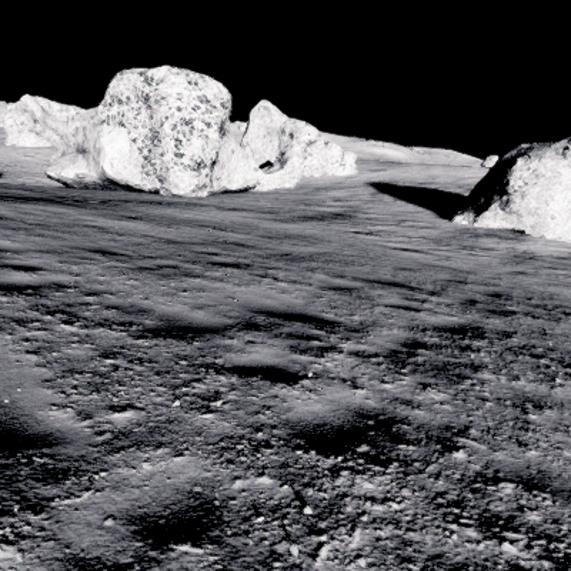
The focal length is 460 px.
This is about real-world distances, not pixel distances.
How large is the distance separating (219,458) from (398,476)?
1.12 meters

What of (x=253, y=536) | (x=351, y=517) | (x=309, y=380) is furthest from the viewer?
(x=309, y=380)

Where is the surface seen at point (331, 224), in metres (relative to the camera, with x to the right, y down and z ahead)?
(1.86, -2.60, 19.79)

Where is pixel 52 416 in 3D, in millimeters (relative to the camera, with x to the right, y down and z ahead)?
(-1493, 831, 2760)

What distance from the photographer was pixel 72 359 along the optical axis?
3.58 m

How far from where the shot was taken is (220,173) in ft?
95.6

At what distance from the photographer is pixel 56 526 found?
195cm

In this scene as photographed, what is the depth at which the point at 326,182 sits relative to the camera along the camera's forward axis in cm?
4101

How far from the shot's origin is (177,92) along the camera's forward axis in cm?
2484

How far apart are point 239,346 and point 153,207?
558 inches

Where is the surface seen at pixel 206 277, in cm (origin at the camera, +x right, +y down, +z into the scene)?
(-131, -13, 730)

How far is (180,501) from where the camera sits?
2283mm

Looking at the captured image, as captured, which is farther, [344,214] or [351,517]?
[344,214]

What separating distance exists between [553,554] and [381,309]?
4874mm

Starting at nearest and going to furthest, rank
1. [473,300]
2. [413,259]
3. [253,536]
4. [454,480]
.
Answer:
[253,536]
[454,480]
[473,300]
[413,259]

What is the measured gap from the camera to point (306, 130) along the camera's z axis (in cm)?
4361

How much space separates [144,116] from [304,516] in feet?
88.4

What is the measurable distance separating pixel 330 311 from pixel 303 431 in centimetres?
344

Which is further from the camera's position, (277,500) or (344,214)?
(344,214)

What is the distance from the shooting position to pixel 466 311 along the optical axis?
8186 mm

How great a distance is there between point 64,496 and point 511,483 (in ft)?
8.88

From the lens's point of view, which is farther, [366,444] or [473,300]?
[473,300]

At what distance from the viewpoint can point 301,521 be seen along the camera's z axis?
7.69 ft
